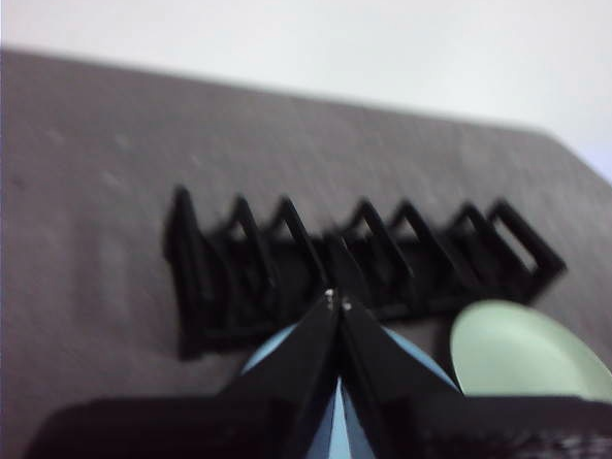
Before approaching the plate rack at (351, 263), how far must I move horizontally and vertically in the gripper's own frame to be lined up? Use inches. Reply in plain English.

It's 0.5 inches right and 5.8 inches down.

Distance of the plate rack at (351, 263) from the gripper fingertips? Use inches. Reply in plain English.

13.9 inches from the fingertips.

